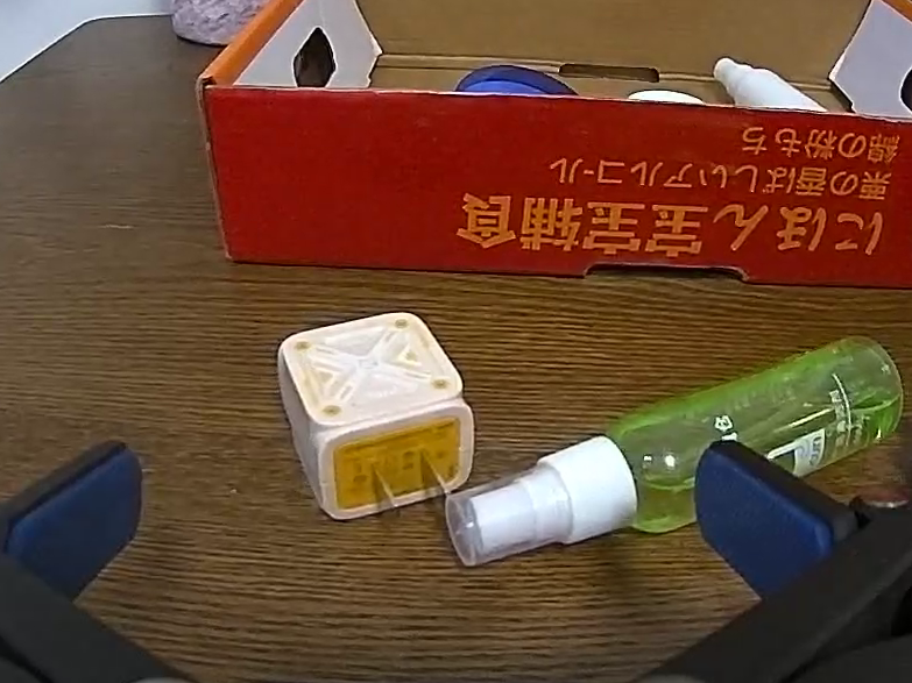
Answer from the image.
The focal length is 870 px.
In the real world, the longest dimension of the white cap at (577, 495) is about 4.4 centimetres.
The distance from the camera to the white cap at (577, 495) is 18.7 centimetres.
